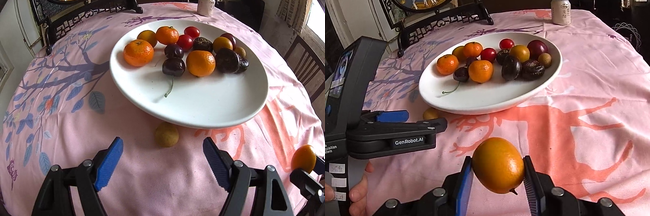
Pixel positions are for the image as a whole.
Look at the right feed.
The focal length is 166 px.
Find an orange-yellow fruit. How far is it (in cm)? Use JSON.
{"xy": [498, 165], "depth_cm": 10.1}
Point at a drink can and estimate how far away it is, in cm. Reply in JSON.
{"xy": [561, 10], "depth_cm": 40.4}
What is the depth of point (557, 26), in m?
0.43
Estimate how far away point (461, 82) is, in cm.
28.5
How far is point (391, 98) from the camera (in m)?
0.32
